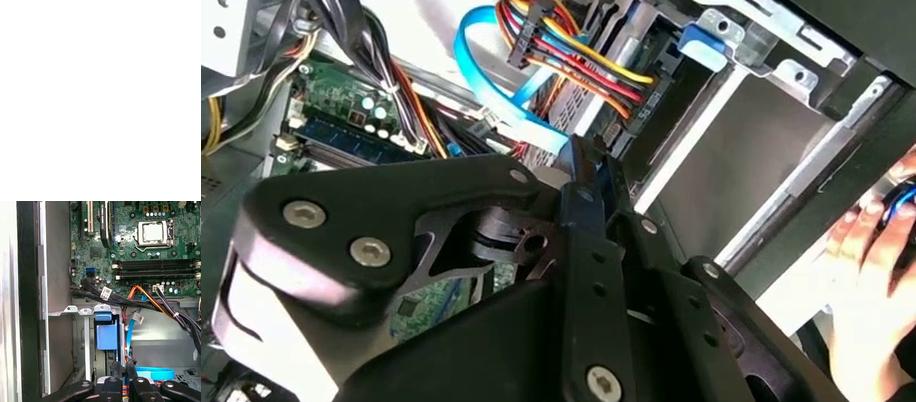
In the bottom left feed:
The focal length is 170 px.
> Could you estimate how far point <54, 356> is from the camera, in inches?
9.3 inches
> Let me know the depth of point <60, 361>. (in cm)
25.6 centimeters
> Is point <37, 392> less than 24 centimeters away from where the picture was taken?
yes
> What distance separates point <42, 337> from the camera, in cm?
17.2 centimeters
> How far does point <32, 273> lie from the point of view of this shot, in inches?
6.6 inches
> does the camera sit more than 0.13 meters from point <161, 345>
yes
